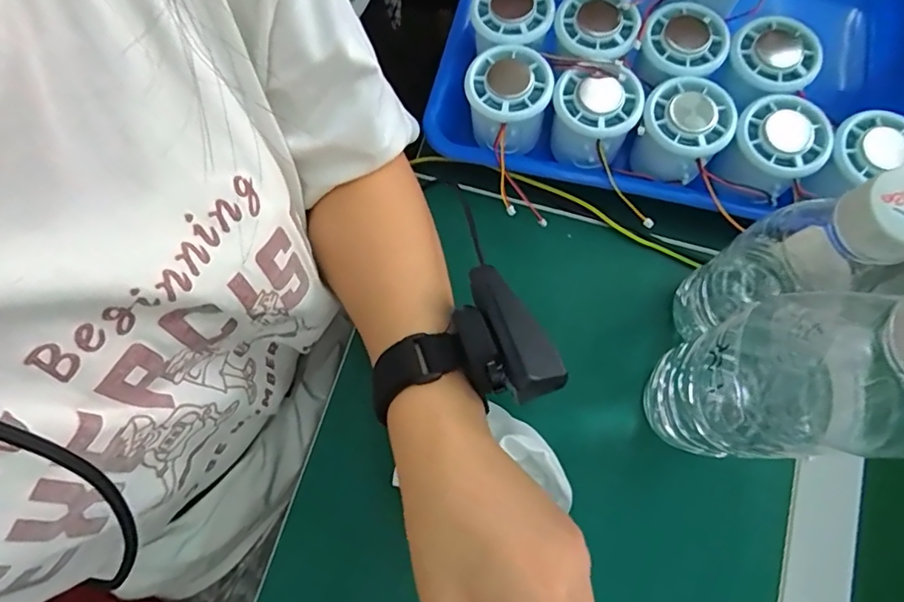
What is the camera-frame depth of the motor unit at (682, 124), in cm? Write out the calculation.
Opposite edges: (702, 78), (670, 182)
True span across the view ≈ 7.1 cm
Span in pixels = √((702 - 670)² + (182 - 78)²) = 109 px
Focal length ≈ 540 px
Distance = focal length · true span / span in pixels = 540 · 7.1 / 109 = 35.2 cm
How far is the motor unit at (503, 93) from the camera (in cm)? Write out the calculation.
Opposite edges: (509, 45), (509, 155)
True span across the view ≈ 7.3 cm
Span in pixels = 155 - 45 = 110 px
Distance = focal length · true span / span in pixels = 540 · 7.3 / 110 = 35.8 cm
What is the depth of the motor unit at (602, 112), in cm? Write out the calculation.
Opposite edges: (581, 71), (581, 168)
True span across the view ≈ 6.4 cm
Span in pixels = 168 - 71 = 97 px
Distance = focal length · true span / span in pixels = 540 · 6.4 / 97 = 35.6 cm
